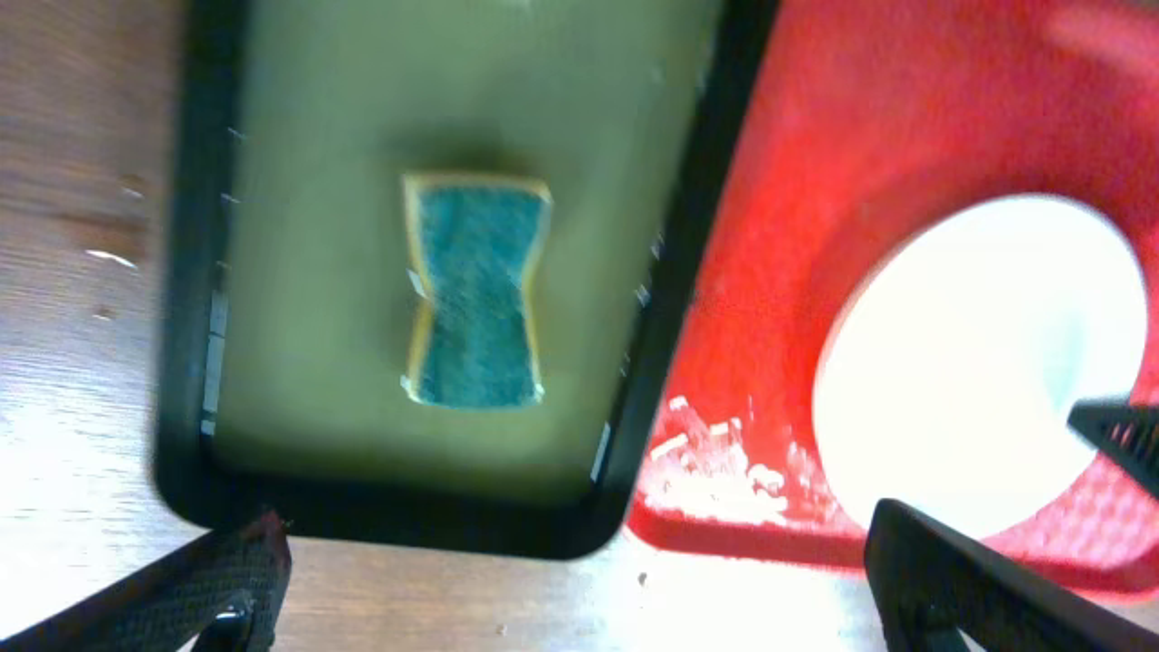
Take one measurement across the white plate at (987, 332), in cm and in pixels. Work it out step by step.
Real size ≈ 20.2 cm
Opposite edges: (844, 506), (1118, 232)
Size in pixels = √((1118 − 844)² + (506 − 232)²) = 387 px
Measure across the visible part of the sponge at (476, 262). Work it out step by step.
Real size ≈ 9.1 cm
Opposite edges: (476, 174), (476, 408)
Size in pixels = 408 − 174 = 234 px
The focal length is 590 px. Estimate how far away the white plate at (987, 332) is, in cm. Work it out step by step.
Distance from the camera = focal length × real size ÷ size in pixels = 590 × 20.2 ÷ 387 = 30.8 cm
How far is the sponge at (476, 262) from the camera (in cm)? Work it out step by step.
Distance from the camera = focal length × real size ÷ size in pixels = 590 × 9.1 ÷ 234 = 22.9 cm
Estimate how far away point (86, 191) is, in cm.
22.0
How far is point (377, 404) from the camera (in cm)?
26.1
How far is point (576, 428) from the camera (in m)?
0.28
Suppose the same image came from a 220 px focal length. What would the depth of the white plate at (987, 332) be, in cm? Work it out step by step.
Distance from the camera = focal length × real size ÷ size in pixels = 220 × 20.2 ÷ 387 = 11.5 cm
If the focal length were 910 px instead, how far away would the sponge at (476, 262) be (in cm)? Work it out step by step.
Distance from the camera = focal length × real size ÷ size in pixels = 910 × 9.1 ÷ 234 = 35.4 cm
